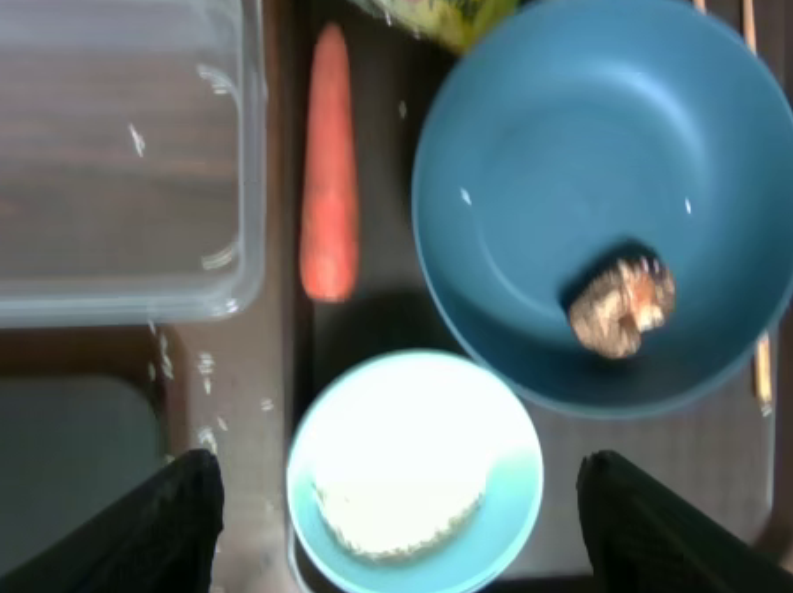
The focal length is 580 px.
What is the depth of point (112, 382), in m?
0.288
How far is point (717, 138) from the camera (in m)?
0.305
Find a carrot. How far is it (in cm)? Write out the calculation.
Position in the image: (327, 249)
Edge pixels: (329, 25), (329, 300)
Apparent size = 300 - 25 = 275 px
True size ~ 13.6 cm
Depth = focal length * true size / apparent size = 580 * 13.6 / 275 = 28.7 cm
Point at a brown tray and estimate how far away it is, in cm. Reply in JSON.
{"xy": [725, 454], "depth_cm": 33.6}
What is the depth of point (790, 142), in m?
0.282
